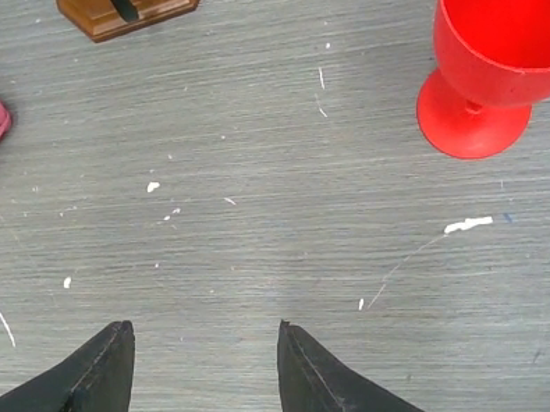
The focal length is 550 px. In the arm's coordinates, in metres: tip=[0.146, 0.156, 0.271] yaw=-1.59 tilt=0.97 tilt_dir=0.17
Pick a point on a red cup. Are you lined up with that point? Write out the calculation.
Red cup: at (536, 3)
Where the gripper would land if lowered straight down: (304, 317)
Error right in the image ~ 0.136 m
Error up in the image ~ 0.168 m
Image right, in the arm's axes = (cos(yaw), sin(yaw)) = (cos(-1.59), sin(-1.59)) = (-0.019, -1.000)
Image up, in the arm's axes = (-sin(yaw), cos(yaw)) = (1.000, -0.019)
Move = error right * image right + error up * image up = 0.136 * (-0.019, -1.000) + 0.168 * (1.000, -0.019) = (0.165, -0.139) m
New position = tip + move = (0.146, 0.156) + (0.165, -0.139) = (0.311, 0.017) m
Length of the move = sqrt(0.165**2 + (-0.139)**2) = 0.216 m
Lined up (within 0.02 m)? 0.216 >= 0.02, so no
